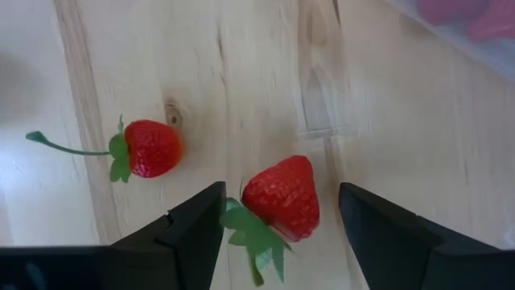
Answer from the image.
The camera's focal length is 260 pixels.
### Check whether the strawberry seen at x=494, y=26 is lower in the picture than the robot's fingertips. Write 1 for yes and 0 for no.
0.

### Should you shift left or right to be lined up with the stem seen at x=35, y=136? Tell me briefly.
Left.

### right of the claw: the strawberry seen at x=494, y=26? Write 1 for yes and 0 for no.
1

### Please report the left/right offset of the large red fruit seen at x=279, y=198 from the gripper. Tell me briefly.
Around 3 mm to the left.

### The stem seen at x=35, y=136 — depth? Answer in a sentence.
That's 130 mm.

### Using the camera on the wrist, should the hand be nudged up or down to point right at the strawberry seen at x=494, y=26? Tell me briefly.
Up, in the image.

